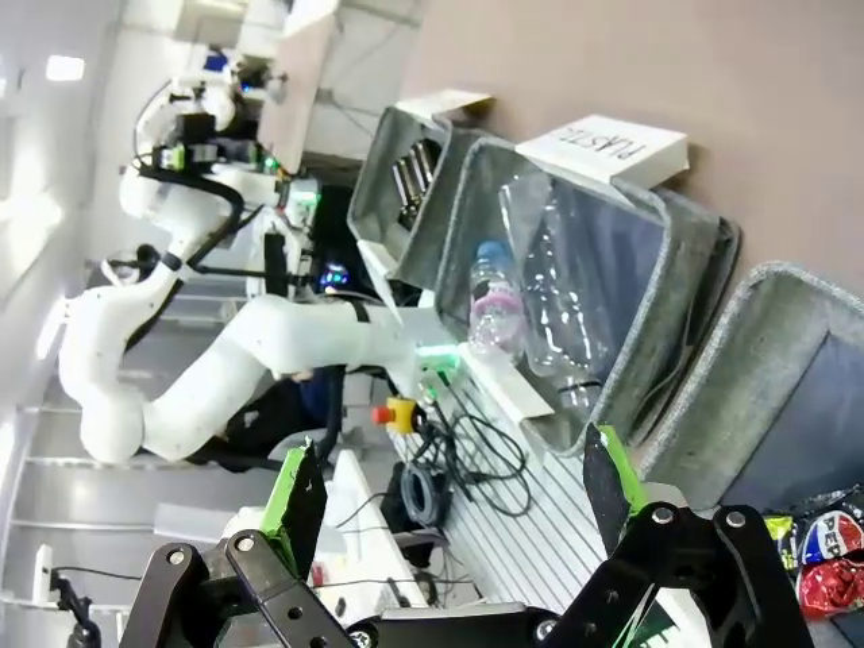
**i wonder if the blue-capped plastic bottle is wider than 3 centimeters
(Y/N)**
Y

**Depth of the blue-capped plastic bottle from the viewer?**
48.2 centimeters

